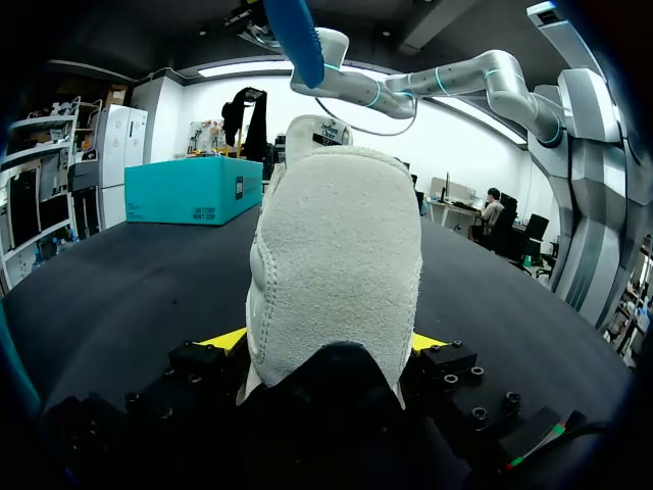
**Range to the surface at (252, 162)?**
Approximately 558 millimeters.

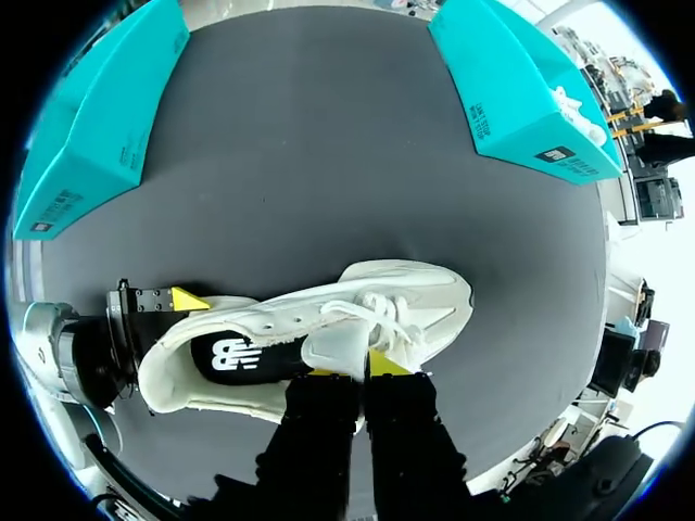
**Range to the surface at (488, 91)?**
Approximately 186 millimeters.

